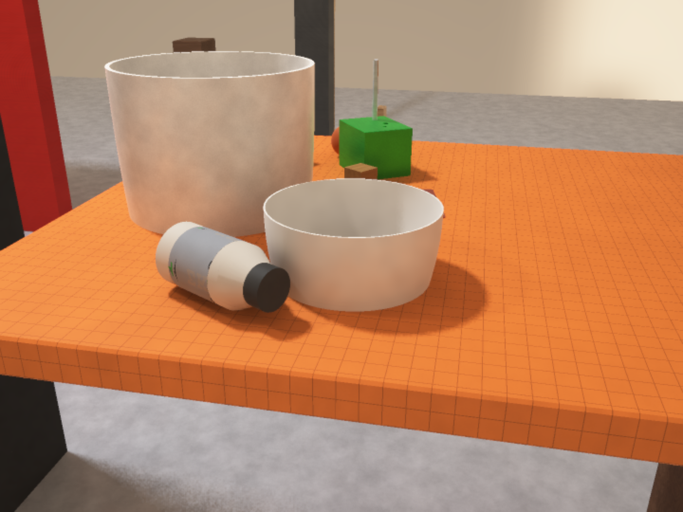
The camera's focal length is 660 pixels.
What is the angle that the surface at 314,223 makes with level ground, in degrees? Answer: 82°
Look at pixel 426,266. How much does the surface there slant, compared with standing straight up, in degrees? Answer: 8°
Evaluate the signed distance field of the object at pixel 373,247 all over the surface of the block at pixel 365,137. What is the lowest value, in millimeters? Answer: 176mm
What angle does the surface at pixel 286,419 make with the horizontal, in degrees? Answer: 0°
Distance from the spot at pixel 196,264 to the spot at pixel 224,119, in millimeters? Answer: 145mm
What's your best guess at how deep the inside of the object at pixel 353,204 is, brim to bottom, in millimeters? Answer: 52mm
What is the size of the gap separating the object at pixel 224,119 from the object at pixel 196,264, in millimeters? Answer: 67mm
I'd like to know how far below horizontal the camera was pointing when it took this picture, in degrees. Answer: 23°
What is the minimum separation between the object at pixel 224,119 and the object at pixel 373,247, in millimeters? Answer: 48mm
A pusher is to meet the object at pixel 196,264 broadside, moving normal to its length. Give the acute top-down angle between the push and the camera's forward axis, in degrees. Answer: 40°
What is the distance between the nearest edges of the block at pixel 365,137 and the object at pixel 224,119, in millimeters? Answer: 73mm
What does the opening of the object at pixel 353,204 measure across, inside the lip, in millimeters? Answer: 127mm
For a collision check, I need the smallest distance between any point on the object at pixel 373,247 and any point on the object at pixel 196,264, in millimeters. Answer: 7mm
